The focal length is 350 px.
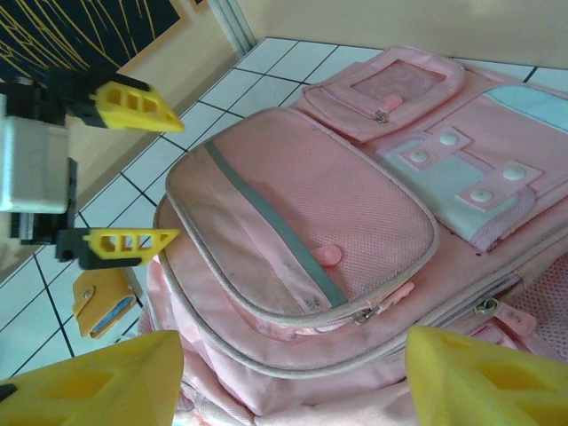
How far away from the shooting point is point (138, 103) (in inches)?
9.52

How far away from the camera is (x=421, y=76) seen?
368mm

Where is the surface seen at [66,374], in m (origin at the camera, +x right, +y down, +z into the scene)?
(-0.043, 0.031, 0.069)

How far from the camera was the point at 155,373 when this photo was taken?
76mm

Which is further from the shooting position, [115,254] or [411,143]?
[411,143]

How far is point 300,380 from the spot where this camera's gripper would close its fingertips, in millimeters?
142

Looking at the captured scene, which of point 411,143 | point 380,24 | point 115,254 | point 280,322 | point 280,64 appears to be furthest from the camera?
point 280,64

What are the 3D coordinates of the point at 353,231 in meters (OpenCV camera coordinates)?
(0.048, 0.010, 0.239)

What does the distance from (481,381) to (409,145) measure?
26.1 cm

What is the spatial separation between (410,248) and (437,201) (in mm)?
55

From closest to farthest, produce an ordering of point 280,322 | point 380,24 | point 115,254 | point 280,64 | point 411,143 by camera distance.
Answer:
point 280,322, point 115,254, point 411,143, point 380,24, point 280,64

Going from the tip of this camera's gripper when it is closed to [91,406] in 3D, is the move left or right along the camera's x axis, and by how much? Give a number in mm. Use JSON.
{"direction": "left", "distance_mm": 34}

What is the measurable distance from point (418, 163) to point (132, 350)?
258 mm

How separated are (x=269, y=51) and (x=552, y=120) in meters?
0.53

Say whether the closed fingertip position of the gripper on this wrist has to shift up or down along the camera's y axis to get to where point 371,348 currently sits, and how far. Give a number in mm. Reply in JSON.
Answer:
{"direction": "down", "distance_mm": 41}

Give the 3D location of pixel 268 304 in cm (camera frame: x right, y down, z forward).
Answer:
(-0.9, 5.3, 21.1)

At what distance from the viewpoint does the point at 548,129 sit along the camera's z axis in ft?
0.91

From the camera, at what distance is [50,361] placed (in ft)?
1.44

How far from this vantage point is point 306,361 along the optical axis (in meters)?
0.20

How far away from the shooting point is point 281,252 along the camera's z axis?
0.23 m

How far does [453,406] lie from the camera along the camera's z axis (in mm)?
67

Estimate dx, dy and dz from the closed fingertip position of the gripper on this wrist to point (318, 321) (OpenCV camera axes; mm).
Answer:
(18, 25, 107)

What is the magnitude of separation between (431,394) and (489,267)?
16.7cm

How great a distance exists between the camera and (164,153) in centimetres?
61.5

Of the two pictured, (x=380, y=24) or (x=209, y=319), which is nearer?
(x=209, y=319)

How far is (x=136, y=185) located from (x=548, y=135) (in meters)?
0.56

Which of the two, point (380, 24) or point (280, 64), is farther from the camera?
point (280, 64)
